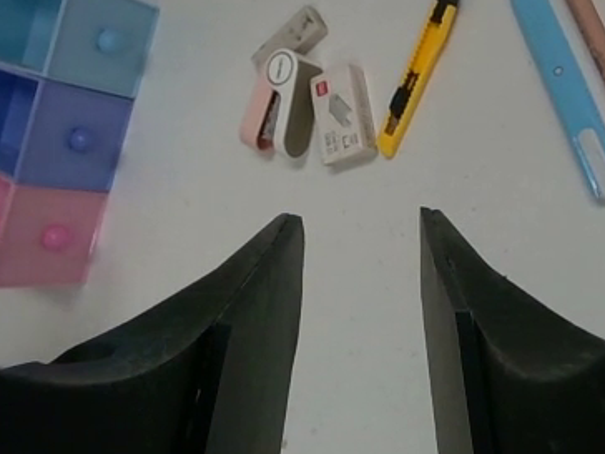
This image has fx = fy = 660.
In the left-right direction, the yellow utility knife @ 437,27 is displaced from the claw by 3.7 cm right.
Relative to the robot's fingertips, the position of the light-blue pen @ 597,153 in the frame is higher.
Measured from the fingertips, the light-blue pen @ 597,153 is 19.3 cm away.
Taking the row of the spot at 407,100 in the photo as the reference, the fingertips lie below it.
